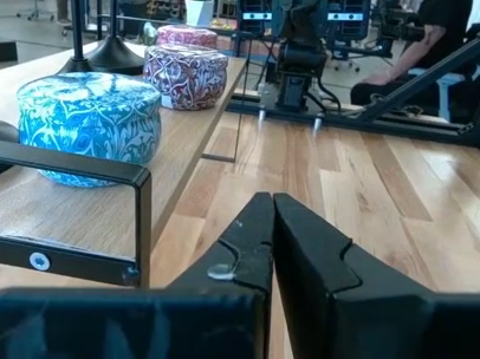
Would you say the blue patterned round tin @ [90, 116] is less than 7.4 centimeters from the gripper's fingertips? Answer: no
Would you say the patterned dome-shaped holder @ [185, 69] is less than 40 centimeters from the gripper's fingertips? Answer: yes
